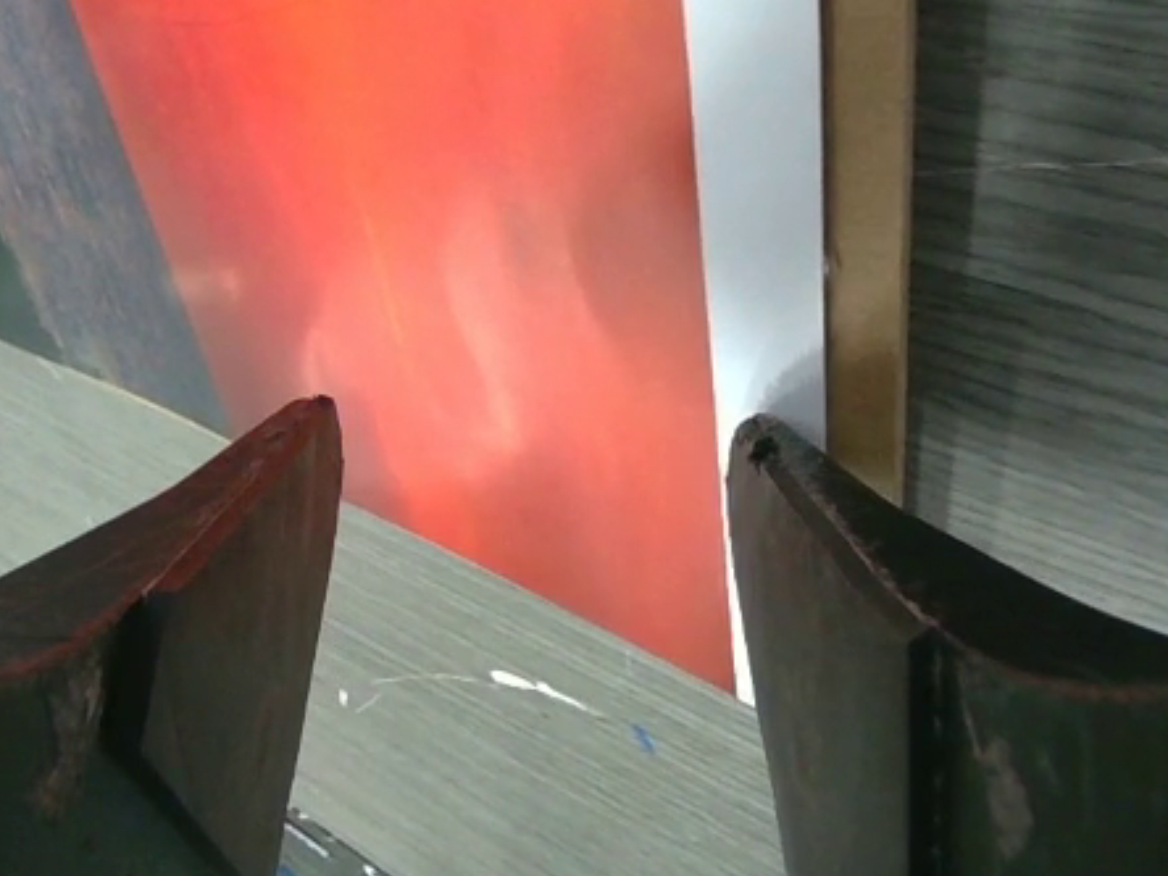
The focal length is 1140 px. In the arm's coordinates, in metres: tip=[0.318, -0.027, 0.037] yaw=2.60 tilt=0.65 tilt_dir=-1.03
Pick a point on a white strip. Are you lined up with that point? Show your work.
White strip: at (748, 22)
Spot straight below the gripper: (624, 344)
Offset right in the image ≈ 0.016 m
Offset up in the image ≈ 0.053 m
Image right, in the arm's axes = (cos(yaw), sin(yaw)) = (cos(2.60), sin(2.60)) = (-0.857, 0.516)
Image up, in the arm's axes = (-sin(yaw), cos(yaw)) = (-0.516, -0.857)
Move = offset right × image right + offset up × image up = 0.016 × (-0.857, 0.516) + 0.053 × (-0.516, -0.857) = (-0.041, -0.037) m
Target = tip + move = (0.318, -0.027) + (-0.041, -0.037) = (0.277, -0.064) m
Length of the move = √((-0.041)² + (-0.037)²) = 0.055 m
Lined up (within 0.02 m)? 0.055 ≥ 0.02, so no
